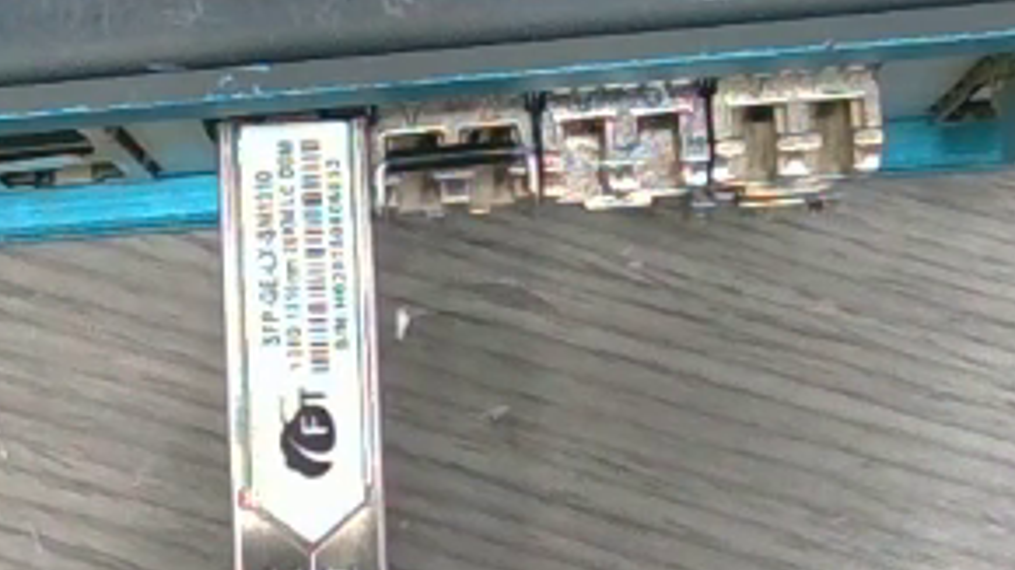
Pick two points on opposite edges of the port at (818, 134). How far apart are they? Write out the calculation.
True span ≈ 1.4 cm
Edges: (711, 145), (882, 128)
Span in pixels = sqrt((882 - 711)^2 + (145 - 128)^2) = 172 px
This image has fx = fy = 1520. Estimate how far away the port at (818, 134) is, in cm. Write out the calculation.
Depth = focal length * true span / span in pixels = 1520 * 1.4 / 172 = 12.4 cm
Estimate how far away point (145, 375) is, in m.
0.162
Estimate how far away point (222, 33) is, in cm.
11.7
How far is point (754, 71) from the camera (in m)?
0.118
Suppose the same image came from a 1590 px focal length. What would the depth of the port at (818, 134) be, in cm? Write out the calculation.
Depth = focal length * true span / span in pixels = 1590 * 1.4 / 172 = 12.9 cm
